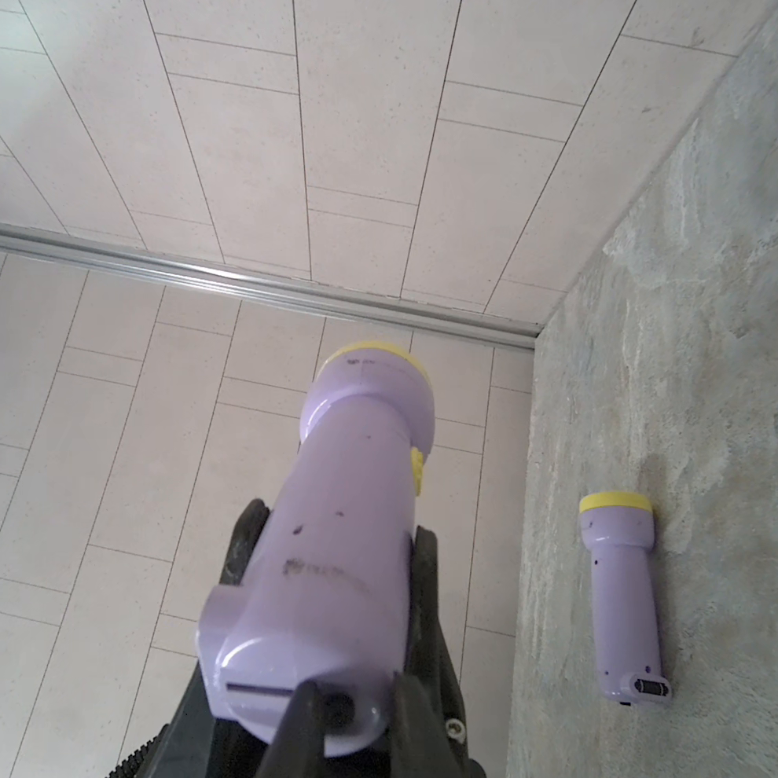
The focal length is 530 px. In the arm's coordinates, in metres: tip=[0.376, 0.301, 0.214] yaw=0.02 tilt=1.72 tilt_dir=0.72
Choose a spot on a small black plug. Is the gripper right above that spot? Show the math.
Small black plug: at (338, 708)
Spot straight below the gripper: (353, 700)
Error right in the image ≈ -0.002 m
Error up in the image ≈ 0.002 m
Image right, in the arm's axes = (cos(yaw), sin(yaw)) = (cos(0.02), sin(0.02)) = (1.000, 0.020)
Image up, in the arm's axes = (-sin(yaw), cos(yaw)) = (-0.020, 1.000)
Move = error right × image right + error up × image up = -0.002 × (1.000, 0.020) + 0.002 × (-0.020, 1.000) = (-0.002, 0.002) m
New position = tip + move = (0.376, 0.301) + (-0.002, 0.002) = (0.374, 0.303) m
Distance to move = √((-0.002)² + 0.002²) = 0.003 m
Lined up (within 0.02 m)? 0.003 < 0.02, so yes
